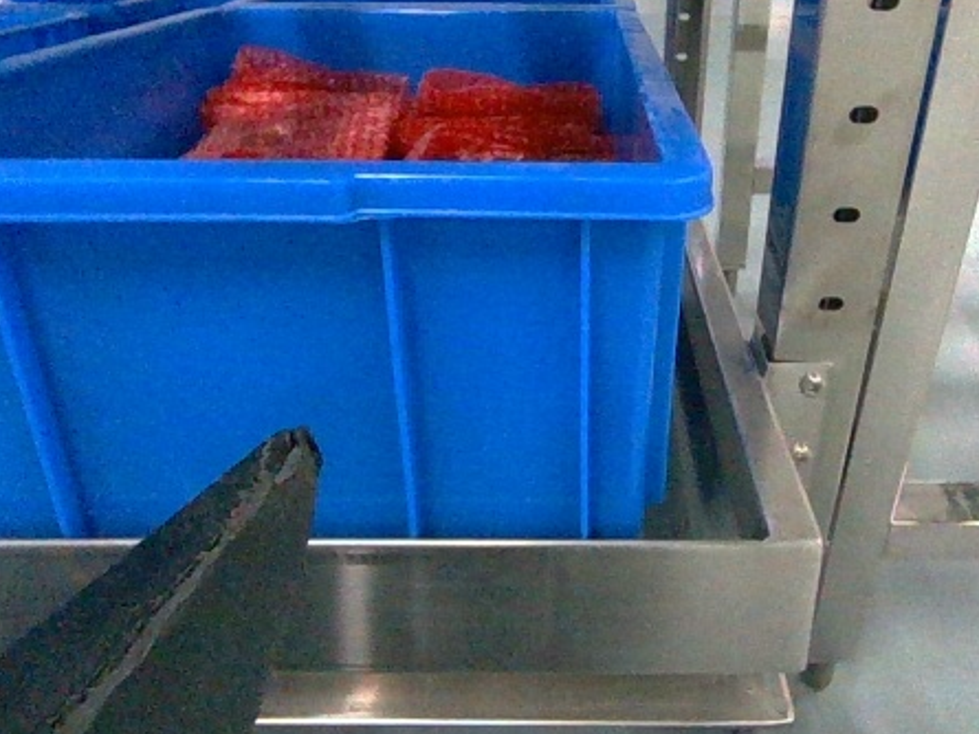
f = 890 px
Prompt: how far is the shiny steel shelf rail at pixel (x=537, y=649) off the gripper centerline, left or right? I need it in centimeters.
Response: left 3.2 cm

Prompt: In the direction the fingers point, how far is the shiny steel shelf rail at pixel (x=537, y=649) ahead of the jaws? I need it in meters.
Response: roughly 0.155 m

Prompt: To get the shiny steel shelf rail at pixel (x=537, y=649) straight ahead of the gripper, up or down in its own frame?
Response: down

